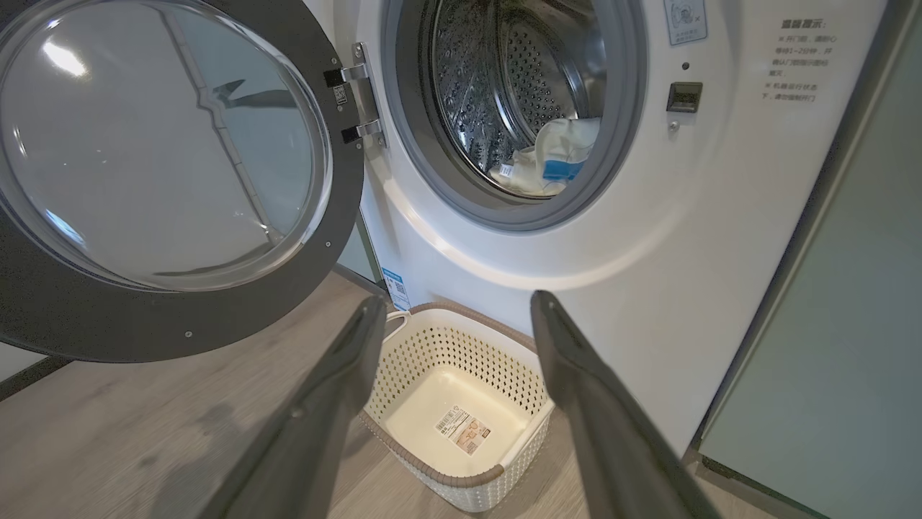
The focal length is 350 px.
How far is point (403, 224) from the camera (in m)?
0.576
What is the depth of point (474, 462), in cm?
50.8
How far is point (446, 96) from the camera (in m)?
0.551
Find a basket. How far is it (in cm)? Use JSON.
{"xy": [459, 408], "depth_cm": 58.7}
